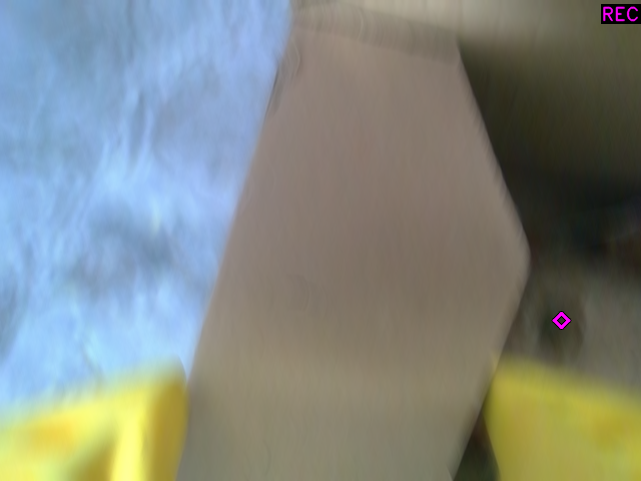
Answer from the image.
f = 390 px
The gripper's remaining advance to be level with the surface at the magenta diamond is 3.6 centimeters.
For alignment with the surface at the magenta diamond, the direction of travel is right.
